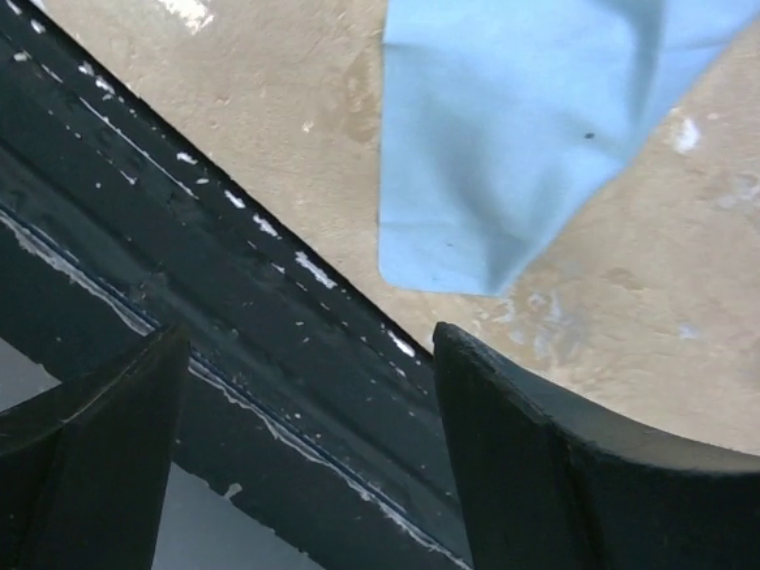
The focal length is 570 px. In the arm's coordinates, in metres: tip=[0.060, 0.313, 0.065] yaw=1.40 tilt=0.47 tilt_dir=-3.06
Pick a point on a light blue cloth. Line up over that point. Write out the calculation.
Light blue cloth: pixel (550, 42)
Going straight down, the gripper lands at: (328, 286)
Offset right in the image ≈ 0.062 m
Offset up in the image ≈ 0.080 m
Image right, in the arm's axes = (cos(yaw), sin(yaw)) = (cos(1.40), sin(1.40)) = (0.170, 0.985)
Image up, in the arm's axes = (-sin(yaw), cos(yaw)) = (-0.985, 0.170)
Move = offset right × image right + offset up × image up = 0.062 × (0.170, 0.985) + 0.080 × (-0.985, 0.170) = (-0.068, 0.075) m
New position = tip + move = (0.060, 0.313) + (-0.068, 0.075) = (-0.008, 0.388) m
Distance to move = √((-0.068)² + 0.075²) = 0.101 m
Lined up to begin with (within 0.02 m)? 0.101 ≥ 0.02, so no
